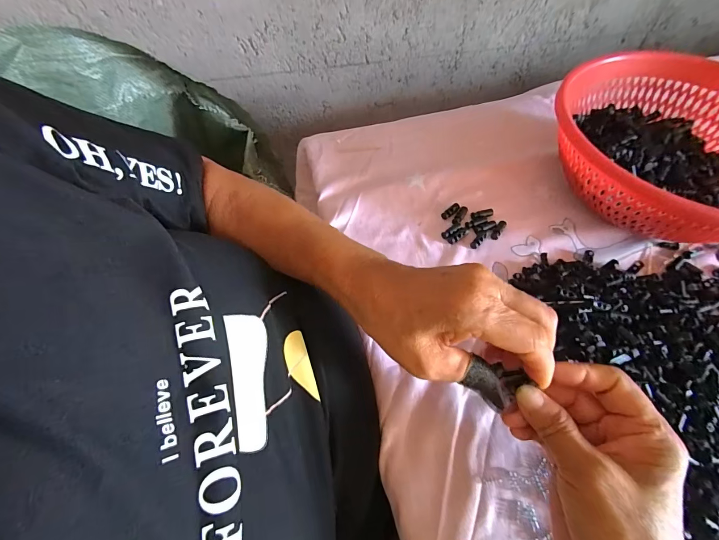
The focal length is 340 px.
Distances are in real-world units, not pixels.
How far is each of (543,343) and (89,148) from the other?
29.5 cm

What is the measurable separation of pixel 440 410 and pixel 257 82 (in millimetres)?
655

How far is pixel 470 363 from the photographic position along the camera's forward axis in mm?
218

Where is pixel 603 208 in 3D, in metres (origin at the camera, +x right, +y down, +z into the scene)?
(0.251, -0.063, 0.351)

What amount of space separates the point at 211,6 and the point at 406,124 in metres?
0.37

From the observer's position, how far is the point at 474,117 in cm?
48.9

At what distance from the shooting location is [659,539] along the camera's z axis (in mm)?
169

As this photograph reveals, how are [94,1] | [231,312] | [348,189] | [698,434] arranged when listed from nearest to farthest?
1. [231,312]
2. [698,434]
3. [348,189]
4. [94,1]

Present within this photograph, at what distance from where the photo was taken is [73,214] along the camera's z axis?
0.17 m

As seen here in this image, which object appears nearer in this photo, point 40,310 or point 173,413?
point 40,310

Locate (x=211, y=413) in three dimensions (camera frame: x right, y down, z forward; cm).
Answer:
(-7.6, 7.3, 17.5)

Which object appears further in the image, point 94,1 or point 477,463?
point 94,1

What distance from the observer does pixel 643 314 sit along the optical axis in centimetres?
31.1

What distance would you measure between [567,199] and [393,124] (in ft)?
0.82

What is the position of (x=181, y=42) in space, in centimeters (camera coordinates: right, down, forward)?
(-29.9, -38.0, 57.2)

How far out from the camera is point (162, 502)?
14.7 centimetres

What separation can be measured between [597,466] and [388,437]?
0.460 feet

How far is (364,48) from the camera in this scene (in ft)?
2.10

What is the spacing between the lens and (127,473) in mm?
141

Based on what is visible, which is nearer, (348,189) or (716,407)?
(716,407)

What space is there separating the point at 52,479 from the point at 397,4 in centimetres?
73.7

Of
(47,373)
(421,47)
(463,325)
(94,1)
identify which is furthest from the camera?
(421,47)

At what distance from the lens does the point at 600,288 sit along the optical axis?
324mm
